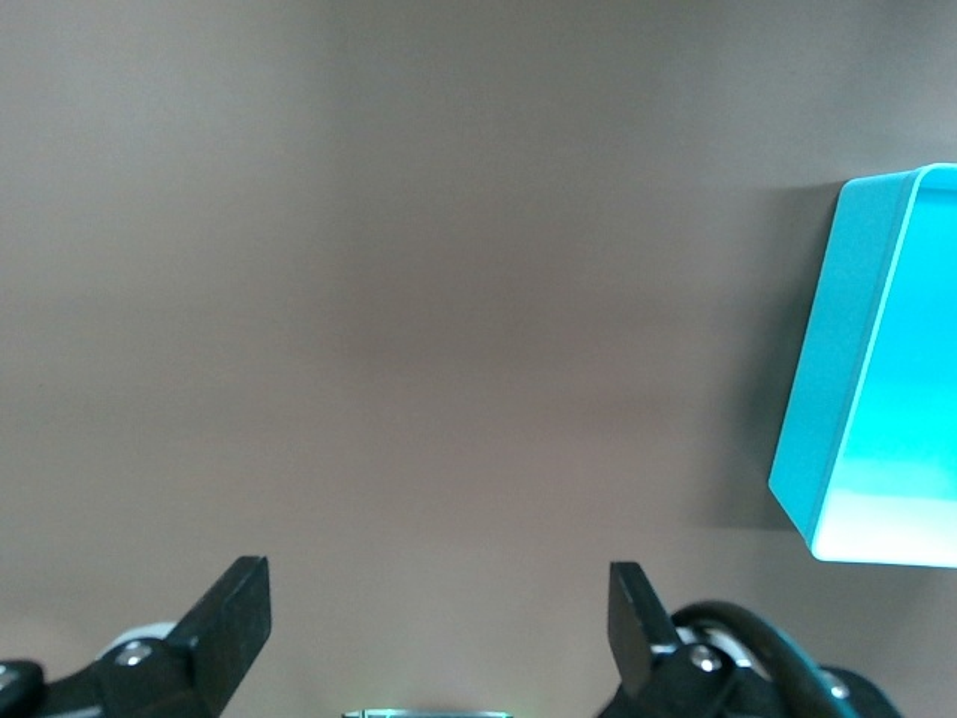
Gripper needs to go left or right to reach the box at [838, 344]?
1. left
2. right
2.
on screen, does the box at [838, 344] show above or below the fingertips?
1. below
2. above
2.
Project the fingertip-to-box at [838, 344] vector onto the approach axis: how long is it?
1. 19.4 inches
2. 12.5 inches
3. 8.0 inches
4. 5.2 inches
2.
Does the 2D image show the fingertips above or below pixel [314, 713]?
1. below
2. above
2.
